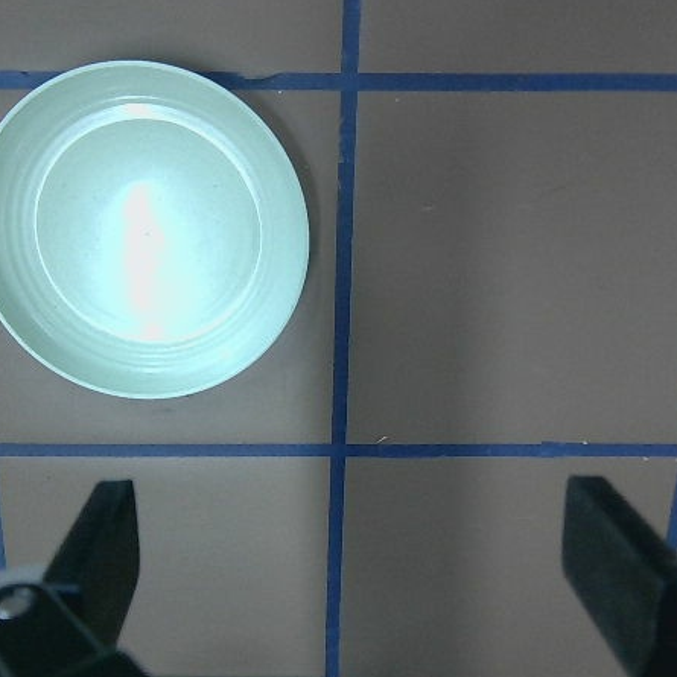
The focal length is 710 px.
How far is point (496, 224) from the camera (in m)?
0.439
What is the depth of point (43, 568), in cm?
50.5
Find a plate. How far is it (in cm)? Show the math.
Location: (139, 227)
Opposite edges: (138, 61), (138, 397)
Span in pixels = 397 - 61 = 336 px
Physical span ≈ 19.8 cm
Distance = focal length * physical span / span in pixels = 710 * 19.8 / 336 = 41.8 cm
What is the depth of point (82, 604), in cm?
11.0
